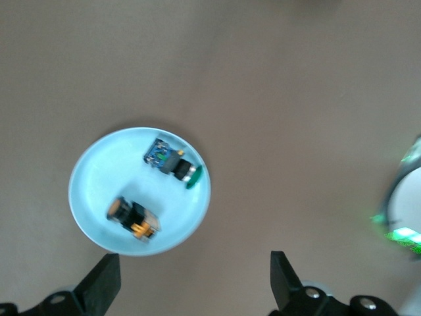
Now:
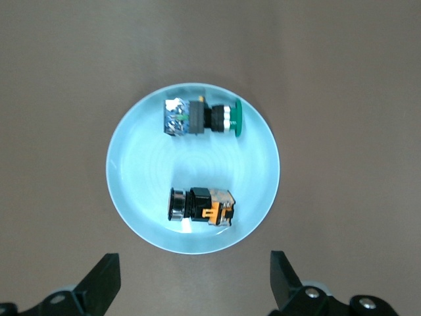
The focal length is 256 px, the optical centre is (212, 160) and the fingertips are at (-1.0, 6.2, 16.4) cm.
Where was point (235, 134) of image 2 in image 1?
[185, 185]
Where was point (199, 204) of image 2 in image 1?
[136, 219]
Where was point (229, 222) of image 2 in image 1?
[146, 240]
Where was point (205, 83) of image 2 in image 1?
[189, 143]
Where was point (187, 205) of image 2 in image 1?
[128, 216]
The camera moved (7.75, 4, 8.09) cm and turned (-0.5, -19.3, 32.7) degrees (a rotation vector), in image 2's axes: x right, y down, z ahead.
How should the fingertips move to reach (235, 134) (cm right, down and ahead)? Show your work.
Match in image 1: (185, 185)
Lens distortion: small
Corrected for the turn = (185, 185) rotated by (0.5, 19.3, -32.7) degrees = (286, 170)
Parallax in x = 286 - 235 = 51 px
Pixels from centre = 286 - 212 = 74 px
Depth = (focal length · move right - pixels from centre · move ahead) / parallax = (256 · 7.75 - 74 · 8.09) / 51 = (1984 - 598.66) / 51 = 1385.34 / 51 = 27.2 cm
Right of the camera = (x - centre x) · depth / focal length = (235 - 212) · 27.2 / 256 = 2.4 cm
Down from the camera = (y - centre y) · depth / focal length = (134 - 160) · 27.2 / 256 = -2.8 cm
From the fingertips = (right, down, depth) - fingertips = (2.4, -2.8, 27.2) - (-1.0, 6.2, 16.4) = (3.4, -9.0, 10.8) cm
Would the fingertips close on that exact spot? no
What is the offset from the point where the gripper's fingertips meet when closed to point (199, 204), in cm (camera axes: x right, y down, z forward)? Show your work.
Match in image 1: (136, 219)
Lens distortion: small
Corrected for the turn = (136, 219) rotated by (0.5, 19.3, -32.7) degrees = (262, 223)
Parallax in x = 262 - 199 = 63 px
Pixels from centre = 262 - 212 = 50 px
Depth = (focal length · move right - pixels from centre · move ahead) / parallax = (256 · 7.75 - 50 · 8.09) / 63 = (1984 - 404.5) / 63 = 1579.5 / 63 = 25.1 cm
Right of the camera = (x - centre x) · depth / focal length = (199 - 212) · 25.1 / 256 = -1.3 cm
Down from the camera = (y - centre y) · depth / focal length = (204 - 160) · 25.1 / 256 = 4.3 cm
From the fingertips = (right, down, depth) - fingertips = (-1.3, 4.3, 25.1) - (-1.0, 6.2, 16.4) = (-0.3, -1.9, 8.7) cm
Would the fingertips close on that exact spot? no
